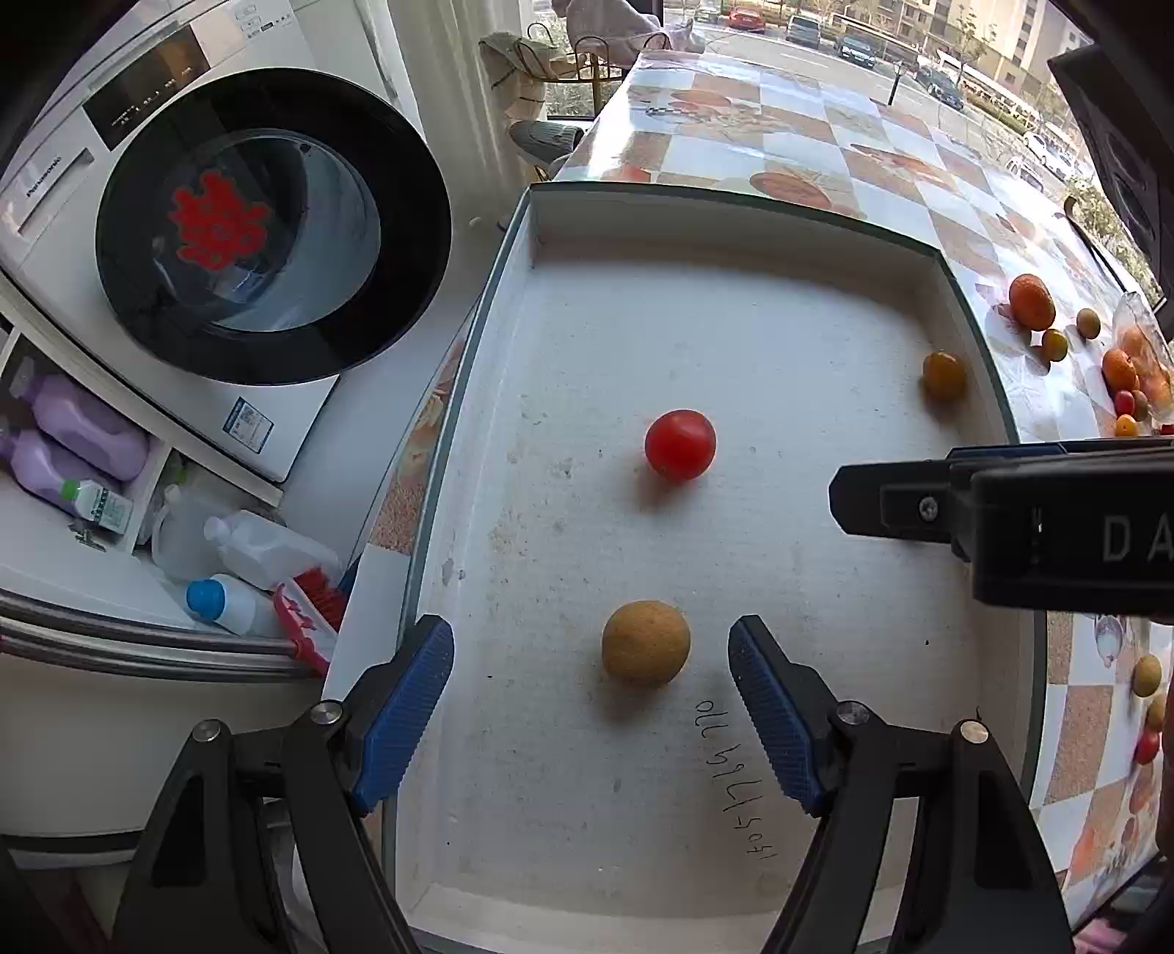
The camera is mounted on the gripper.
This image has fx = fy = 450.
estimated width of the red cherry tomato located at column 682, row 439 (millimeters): 22
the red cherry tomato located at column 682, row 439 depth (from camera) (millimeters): 135
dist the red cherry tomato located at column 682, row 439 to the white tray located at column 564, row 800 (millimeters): 118
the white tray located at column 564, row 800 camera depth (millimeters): 118
